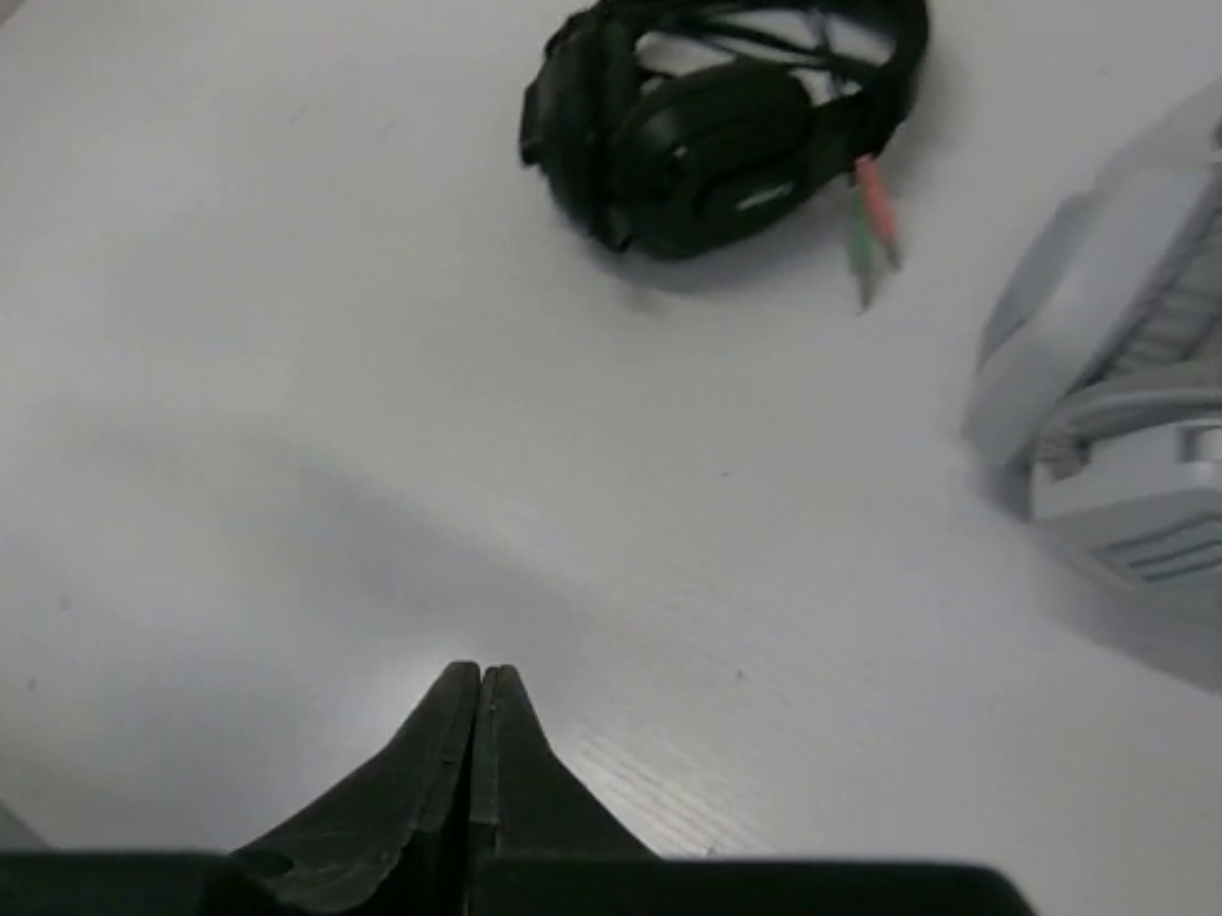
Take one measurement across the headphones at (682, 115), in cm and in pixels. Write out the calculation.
Physical size ≈ 15.7 cm
Endpoints: (523, 115), (904, 115)
Size in pixels = 904 − 523 = 381 px
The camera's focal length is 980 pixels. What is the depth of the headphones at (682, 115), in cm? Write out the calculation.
Distance = focal length × physical size ÷ size in pixels = 980 × 15.7 ÷ 381 = 40.4 cm
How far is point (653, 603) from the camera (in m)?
0.37
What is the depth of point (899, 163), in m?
0.42
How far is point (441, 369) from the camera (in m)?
0.44
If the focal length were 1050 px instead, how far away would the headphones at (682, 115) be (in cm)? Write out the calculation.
Distance = focal length × physical size ÷ size in pixels = 1050 × 15.7 ÷ 381 = 43.3 cm
